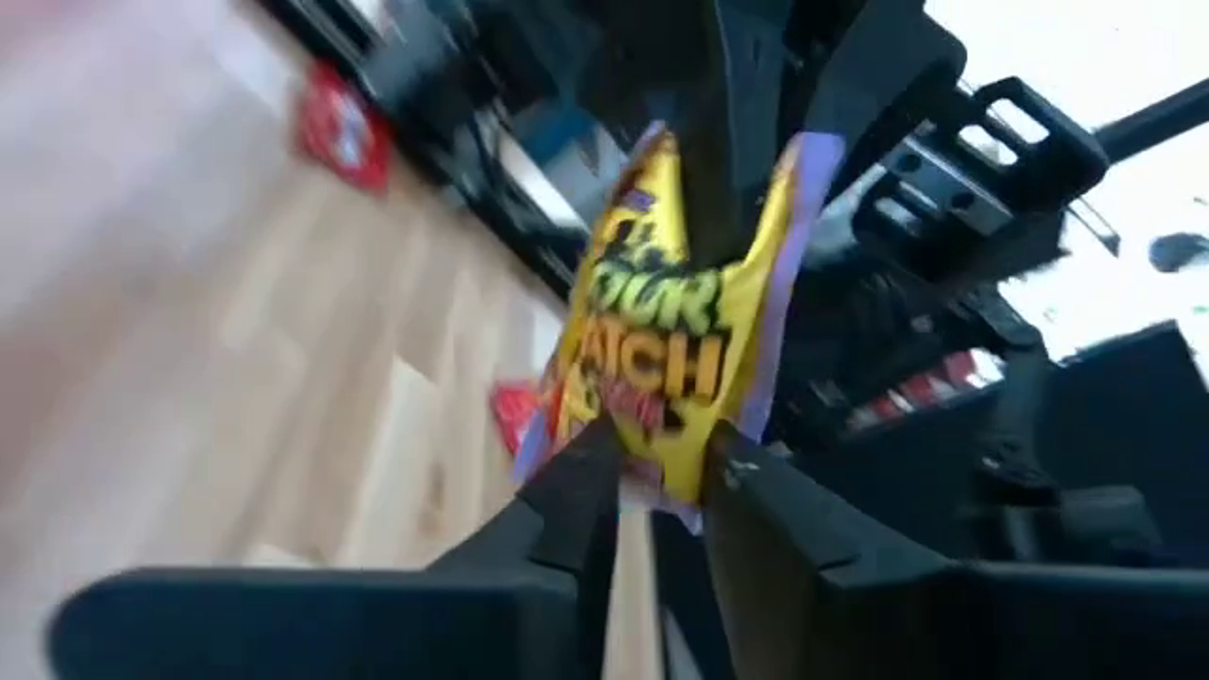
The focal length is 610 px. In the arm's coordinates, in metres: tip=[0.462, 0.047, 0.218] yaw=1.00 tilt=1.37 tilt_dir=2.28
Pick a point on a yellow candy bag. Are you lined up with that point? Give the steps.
Yellow candy bag: at (665, 357)
Where the gripper would land if lowered vertically: (665, 451)
Gap right in the image ≈ -0.014 m
Gap up in the image ≈ 0.007 m
Image right, in the arm's axes = (cos(yaw), sin(yaw)) = (cos(1.00), sin(1.00)) = (0.540, 0.841)
Image up, in the arm's axes = (-sin(yaw), cos(yaw)) = (-0.841, 0.540)
Move = gap right × image right + gap up × image up = -0.014 × (0.540, 0.841) + 0.007 × (-0.841, 0.540) = (-0.013, -0.008) m
Goal = tip + move = (0.462, 0.047) + (-0.013, -0.008) = (0.449, 0.039) m
Length of the move = √((-0.013)² + (-0.008)²) = 0.015 m
Lined up (within 0.02 m)? 0.015 < 0.02, so yes
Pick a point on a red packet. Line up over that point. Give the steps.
Red packet: at (342, 125)
Where the gripper would land if lowered vertically: (665, 451)
Gap right in the image ≈ -0.058 m
Gap up in the image ≈ 0.361 m
Image right, in the arm's axes = (cos(yaw), sin(yaw)) = (cos(1.00), sin(1.00)) = (0.540, 0.841)
Image up, in the arm's axes = (-sin(yaw), cos(yaw)) = (-0.841, 0.540)
Move = gap right × image right + gap up × image up = -0.058 × (0.540, 0.841) + 0.361 × (-0.841, 0.540) = (-0.335, 0.146) m
Goal = tip + move = (0.462, 0.047) + (-0.335, 0.146) = (0.127, 0.193) m
Length of the move = √((-0.335)² + 0.146²) = 0.365 m
Lined up before moving (within 0.02 m)? 0.365 ≥ 0.02, so no
